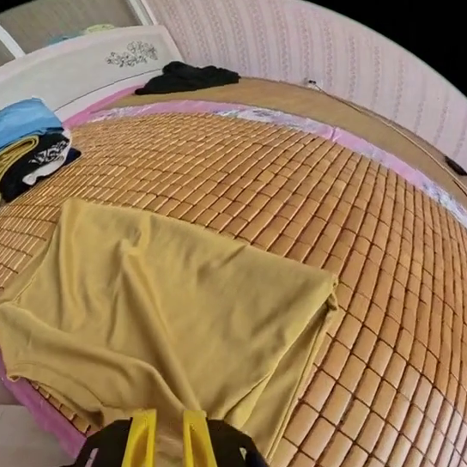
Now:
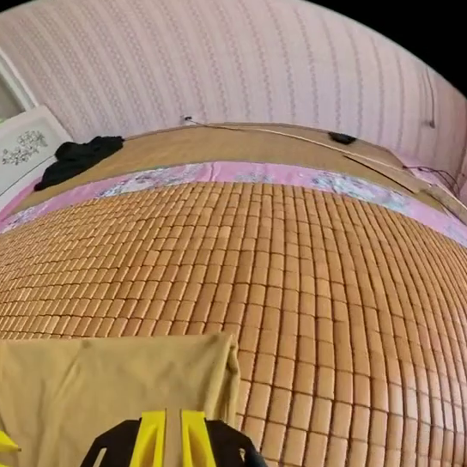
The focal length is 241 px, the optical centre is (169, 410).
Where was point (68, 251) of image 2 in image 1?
[173, 146]
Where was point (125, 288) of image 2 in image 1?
[234, 191]
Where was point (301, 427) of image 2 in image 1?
[377, 369]
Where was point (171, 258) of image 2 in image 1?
[285, 184]
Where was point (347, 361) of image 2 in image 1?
[424, 336]
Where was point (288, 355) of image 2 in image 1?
[379, 306]
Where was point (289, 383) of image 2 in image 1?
[377, 328]
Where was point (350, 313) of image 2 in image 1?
[433, 301]
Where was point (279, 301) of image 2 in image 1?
[379, 260]
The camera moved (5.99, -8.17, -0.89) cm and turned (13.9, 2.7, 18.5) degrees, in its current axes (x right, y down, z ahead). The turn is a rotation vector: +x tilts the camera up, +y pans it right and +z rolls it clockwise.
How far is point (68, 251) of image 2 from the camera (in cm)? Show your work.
Match in image 1: (173, 146)
Lens distortion: too large to triangulate
Estimated depth ~ 48.3 cm
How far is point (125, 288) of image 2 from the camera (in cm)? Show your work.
Match in image 1: (234, 191)
Lens distortion: too large to triangulate
Estimated depth ~ 38.4 cm
